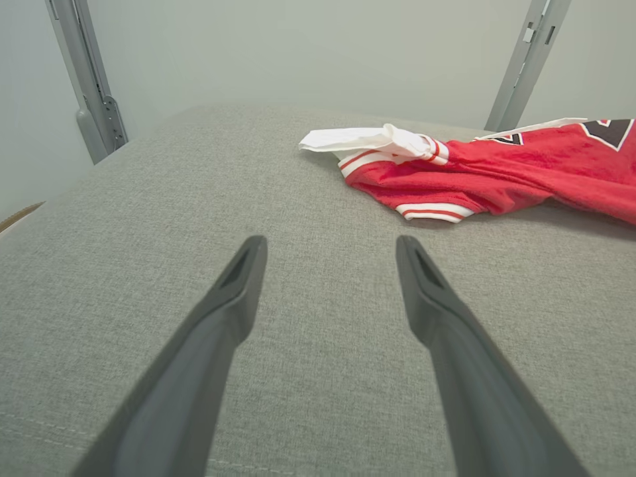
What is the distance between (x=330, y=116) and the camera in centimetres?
46.5

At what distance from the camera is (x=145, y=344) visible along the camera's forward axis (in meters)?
0.19

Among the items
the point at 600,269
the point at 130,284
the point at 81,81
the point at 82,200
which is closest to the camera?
the point at 130,284

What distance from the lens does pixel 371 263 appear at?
0.24 meters

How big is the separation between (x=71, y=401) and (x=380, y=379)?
0.566 ft

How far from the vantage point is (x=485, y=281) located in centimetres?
23.6

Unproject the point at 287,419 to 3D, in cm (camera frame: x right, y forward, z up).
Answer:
(-1.6, 17.7, -9.8)

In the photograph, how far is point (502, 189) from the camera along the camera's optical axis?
0.27 metres

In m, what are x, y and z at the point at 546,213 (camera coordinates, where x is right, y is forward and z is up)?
(0.213, 0.296, 0.023)

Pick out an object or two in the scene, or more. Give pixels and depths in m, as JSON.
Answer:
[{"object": "garment", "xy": [533, 175], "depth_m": 0.270}]

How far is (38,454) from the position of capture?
16.5cm

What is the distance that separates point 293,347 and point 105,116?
88.3 cm

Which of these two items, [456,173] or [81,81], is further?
[81,81]

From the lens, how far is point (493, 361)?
6.5 centimetres

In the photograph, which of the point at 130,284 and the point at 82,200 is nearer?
the point at 130,284

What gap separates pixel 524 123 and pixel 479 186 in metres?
0.65

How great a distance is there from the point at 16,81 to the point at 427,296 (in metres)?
0.79

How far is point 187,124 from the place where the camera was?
17.15 inches
